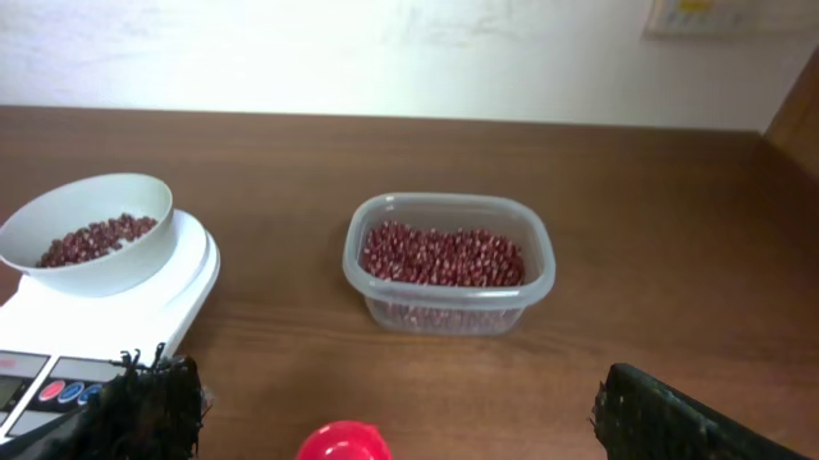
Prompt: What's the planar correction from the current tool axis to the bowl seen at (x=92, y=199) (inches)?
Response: To center the bowl seen at (x=92, y=199) on the tool axis, the gripper moves 11.1 inches to the left and 2.3 inches down.

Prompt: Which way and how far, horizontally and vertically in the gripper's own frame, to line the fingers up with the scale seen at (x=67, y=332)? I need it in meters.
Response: Shift 0.261 meters to the left and 0.132 meters down.

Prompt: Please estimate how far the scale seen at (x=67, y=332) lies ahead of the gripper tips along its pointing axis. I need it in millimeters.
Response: I'd say 180 millimeters.

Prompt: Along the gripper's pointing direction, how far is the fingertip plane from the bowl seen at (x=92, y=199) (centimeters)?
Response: I'd say 27.3 centimeters.

